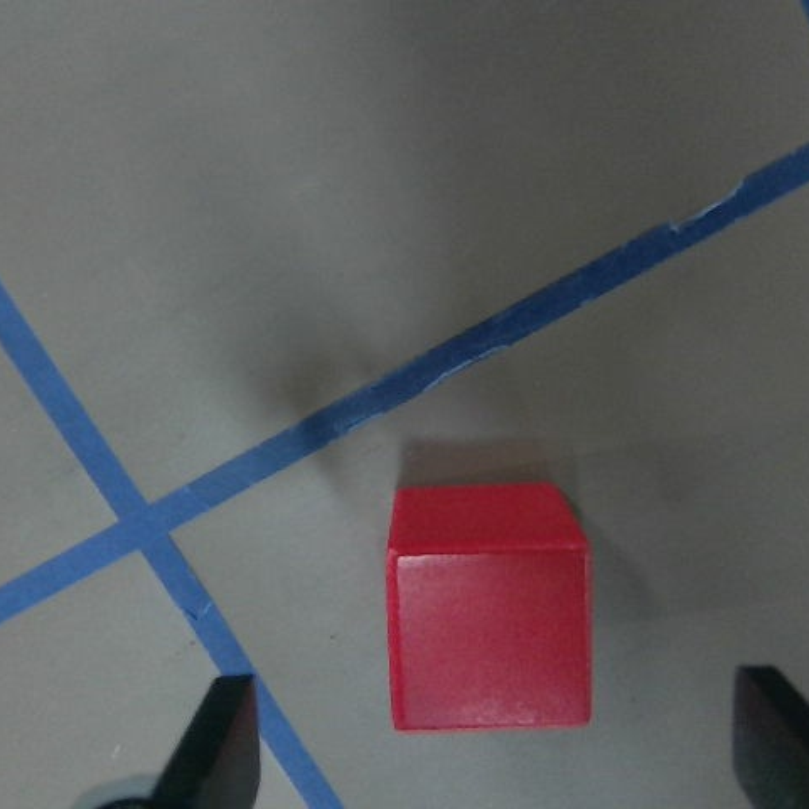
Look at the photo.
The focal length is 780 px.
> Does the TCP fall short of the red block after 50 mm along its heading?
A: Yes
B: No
B
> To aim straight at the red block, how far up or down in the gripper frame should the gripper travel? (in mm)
Up by 18 mm.
